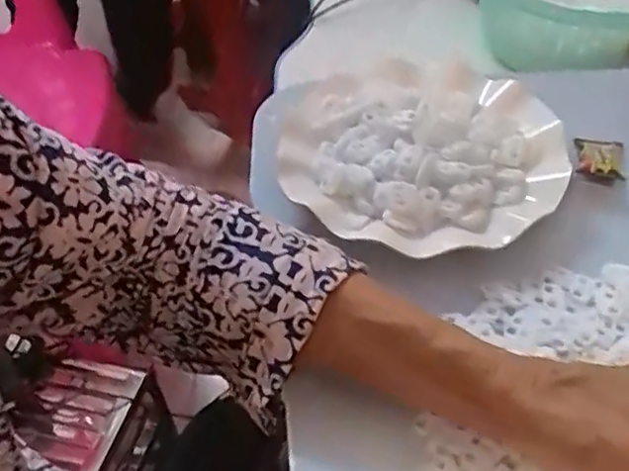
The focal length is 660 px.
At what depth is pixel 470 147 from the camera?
0.42 meters

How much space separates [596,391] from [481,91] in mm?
266

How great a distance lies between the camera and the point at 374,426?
0.33 meters

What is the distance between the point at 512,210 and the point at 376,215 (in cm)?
8.5

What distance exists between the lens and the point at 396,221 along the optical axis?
15.73 inches

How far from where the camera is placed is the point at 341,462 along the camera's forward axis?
32.2 centimetres

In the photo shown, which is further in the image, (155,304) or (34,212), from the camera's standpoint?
(155,304)

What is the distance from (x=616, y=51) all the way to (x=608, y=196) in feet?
0.69

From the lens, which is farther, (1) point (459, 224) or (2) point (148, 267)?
(1) point (459, 224)

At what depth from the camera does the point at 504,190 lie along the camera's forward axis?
1.358ft

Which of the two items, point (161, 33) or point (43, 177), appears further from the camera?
point (161, 33)

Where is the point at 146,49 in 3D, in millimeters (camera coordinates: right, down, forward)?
(-347, -384, 1372)

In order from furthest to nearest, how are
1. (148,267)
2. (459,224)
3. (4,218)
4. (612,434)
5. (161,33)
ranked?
(161,33) → (459,224) → (148,267) → (4,218) → (612,434)

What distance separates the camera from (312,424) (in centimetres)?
33.9

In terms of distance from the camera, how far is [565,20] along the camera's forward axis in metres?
0.57

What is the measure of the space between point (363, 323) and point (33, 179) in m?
0.16

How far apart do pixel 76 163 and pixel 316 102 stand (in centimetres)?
20.8

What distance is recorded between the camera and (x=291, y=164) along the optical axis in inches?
17.12

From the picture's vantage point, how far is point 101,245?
325mm

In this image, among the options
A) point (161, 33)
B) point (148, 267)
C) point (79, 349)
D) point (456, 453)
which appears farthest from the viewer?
point (161, 33)

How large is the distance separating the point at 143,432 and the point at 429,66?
79.1cm

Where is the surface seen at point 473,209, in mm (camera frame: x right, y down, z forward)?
(97, -16, 403)

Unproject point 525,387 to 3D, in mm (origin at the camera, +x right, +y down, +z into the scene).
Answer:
(85, 61, 266)
